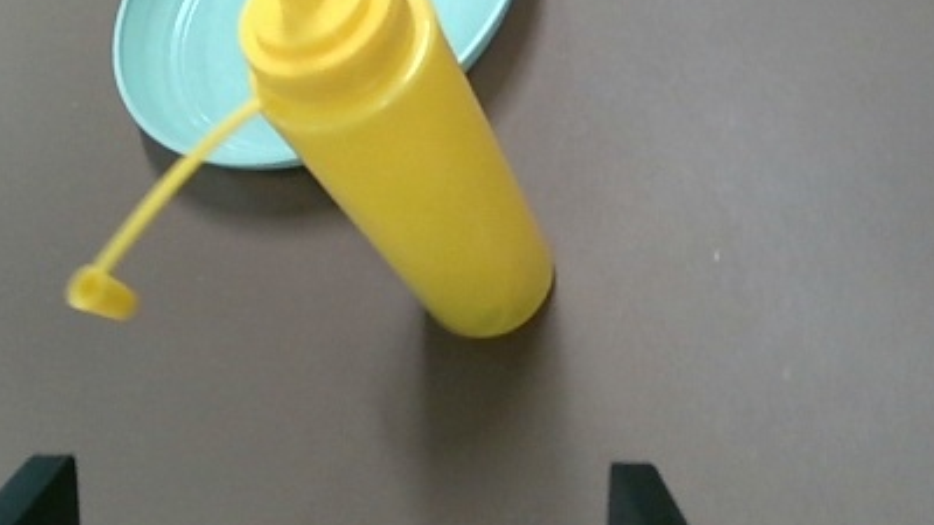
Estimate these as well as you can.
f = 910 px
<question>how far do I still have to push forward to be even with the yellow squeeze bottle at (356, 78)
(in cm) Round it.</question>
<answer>4 centimeters in the pointing direction.</answer>
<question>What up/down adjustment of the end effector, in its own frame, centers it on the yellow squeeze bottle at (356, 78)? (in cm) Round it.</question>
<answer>Move 7 centimeters up.</answer>
